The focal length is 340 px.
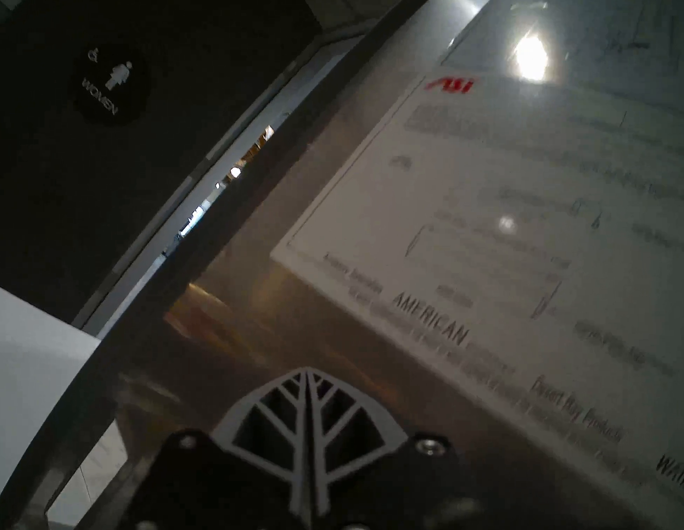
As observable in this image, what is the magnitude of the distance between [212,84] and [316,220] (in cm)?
149.9

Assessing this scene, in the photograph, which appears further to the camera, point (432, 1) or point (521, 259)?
point (432, 1)

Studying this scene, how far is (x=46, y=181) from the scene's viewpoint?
1.061 metres

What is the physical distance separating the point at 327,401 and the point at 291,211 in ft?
0.354

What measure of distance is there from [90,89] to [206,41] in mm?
499

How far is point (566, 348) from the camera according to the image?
0.097 metres

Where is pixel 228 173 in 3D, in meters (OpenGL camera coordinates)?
(-0.515, 0.429, -1.530)

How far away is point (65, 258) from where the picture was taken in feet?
3.861

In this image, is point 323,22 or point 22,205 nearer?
point 22,205

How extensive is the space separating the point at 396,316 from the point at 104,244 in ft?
4.944

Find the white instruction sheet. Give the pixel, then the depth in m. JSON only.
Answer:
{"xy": [520, 253], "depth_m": 0.117}

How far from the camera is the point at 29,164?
3.305 feet

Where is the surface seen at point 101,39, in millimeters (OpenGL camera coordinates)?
(-850, 827, -1023)

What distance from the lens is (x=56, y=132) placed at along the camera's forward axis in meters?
1.034

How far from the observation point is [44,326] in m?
0.601

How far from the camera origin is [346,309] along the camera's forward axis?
0.135 m

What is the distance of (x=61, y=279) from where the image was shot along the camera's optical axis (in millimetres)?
1184

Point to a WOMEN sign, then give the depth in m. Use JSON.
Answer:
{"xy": [111, 83], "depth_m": 1.101}

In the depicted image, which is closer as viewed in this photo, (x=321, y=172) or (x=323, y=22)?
(x=321, y=172)
